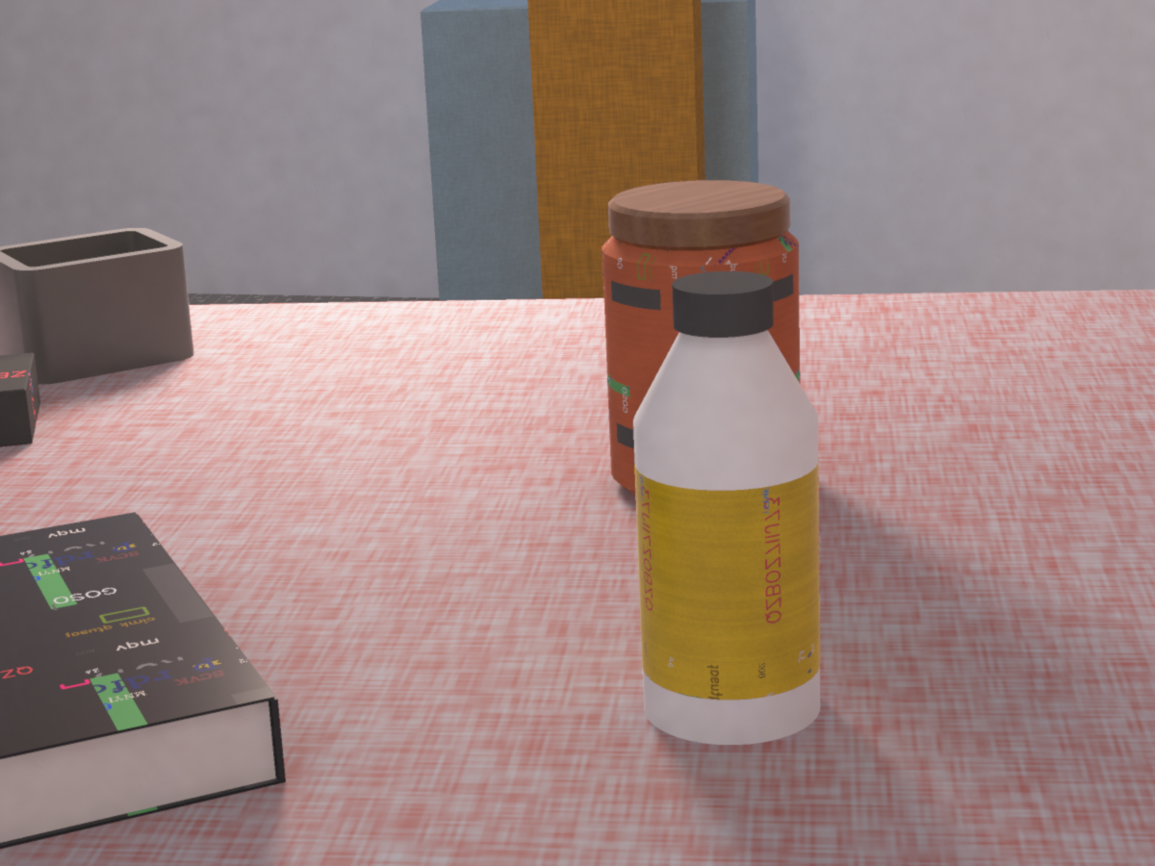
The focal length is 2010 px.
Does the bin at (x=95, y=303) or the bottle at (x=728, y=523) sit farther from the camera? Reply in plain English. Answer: Comparing the bin at (x=95, y=303) with the bottle at (x=728, y=523), the object at greater depth is the bin.
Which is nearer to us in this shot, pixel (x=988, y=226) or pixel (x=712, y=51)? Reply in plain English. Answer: Looking at pixel (x=988, y=226) and pixel (x=712, y=51), what sits nearer the lens is pixel (x=712, y=51).
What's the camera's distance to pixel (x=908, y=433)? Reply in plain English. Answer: The distance from the camera to pixel (x=908, y=433) is 90.3 centimetres.
